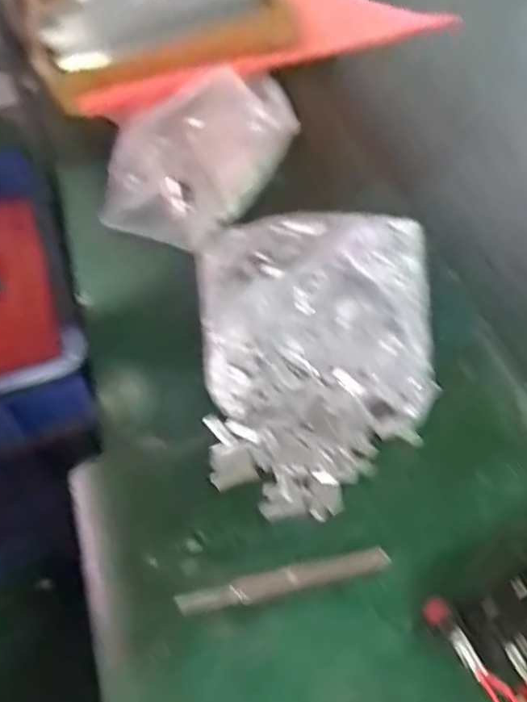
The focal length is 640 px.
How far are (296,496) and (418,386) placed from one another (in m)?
0.111

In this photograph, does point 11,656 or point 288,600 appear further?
point 11,656

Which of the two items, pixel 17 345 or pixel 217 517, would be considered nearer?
pixel 217 517

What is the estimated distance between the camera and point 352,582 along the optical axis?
355 mm

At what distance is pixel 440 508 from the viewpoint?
37.8cm

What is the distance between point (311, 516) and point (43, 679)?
100.7 centimetres

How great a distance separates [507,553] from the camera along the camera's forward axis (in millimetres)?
352

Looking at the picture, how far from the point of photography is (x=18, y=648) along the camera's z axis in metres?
1.148

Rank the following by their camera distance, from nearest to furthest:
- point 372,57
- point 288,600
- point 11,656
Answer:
point 288,600 → point 372,57 → point 11,656

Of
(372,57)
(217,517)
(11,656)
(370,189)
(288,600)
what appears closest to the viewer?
(288,600)

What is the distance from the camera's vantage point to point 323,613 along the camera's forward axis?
1.133ft

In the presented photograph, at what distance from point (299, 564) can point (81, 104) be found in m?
0.399

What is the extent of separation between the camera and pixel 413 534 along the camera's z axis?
370 millimetres

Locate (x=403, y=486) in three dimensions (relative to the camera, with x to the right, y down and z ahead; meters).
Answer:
(0.087, 0.084, 0.387)

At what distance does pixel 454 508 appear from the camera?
377 millimetres

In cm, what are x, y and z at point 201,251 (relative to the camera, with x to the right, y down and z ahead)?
(-4.9, -8.0, 51.7)

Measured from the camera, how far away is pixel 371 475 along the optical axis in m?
0.392

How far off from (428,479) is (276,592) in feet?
0.380

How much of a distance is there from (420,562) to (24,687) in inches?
41.57

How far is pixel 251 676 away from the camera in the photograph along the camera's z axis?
333 millimetres

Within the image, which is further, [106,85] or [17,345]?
[17,345]

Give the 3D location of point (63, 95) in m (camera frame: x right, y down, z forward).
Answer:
(-0.156, -0.200, 0.516)

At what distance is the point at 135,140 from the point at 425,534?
35.3cm
